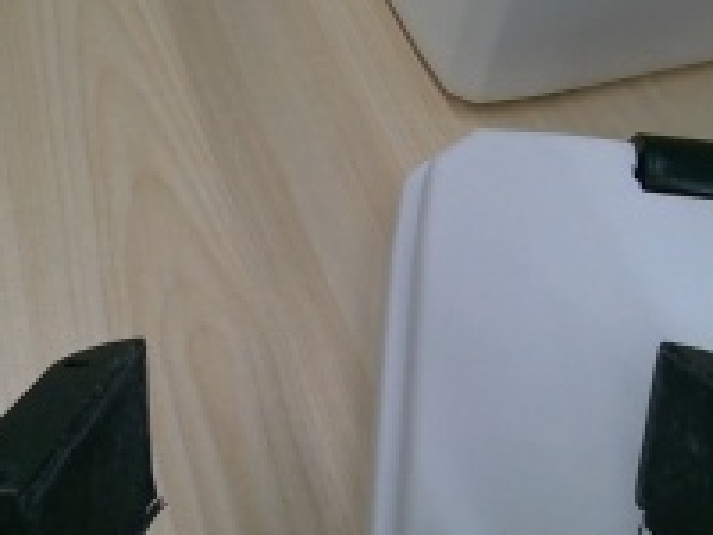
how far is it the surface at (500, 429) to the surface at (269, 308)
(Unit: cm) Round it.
Roughly 7 centimeters in a straight line.
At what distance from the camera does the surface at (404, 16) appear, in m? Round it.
I'd say 0.25 meters.
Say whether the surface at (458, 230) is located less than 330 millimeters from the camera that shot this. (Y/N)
Y
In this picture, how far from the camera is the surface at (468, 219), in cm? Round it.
I'd estimate 18 centimeters.
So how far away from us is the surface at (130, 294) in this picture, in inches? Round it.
Its depth is about 8 inches.
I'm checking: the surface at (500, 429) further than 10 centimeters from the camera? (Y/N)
Y
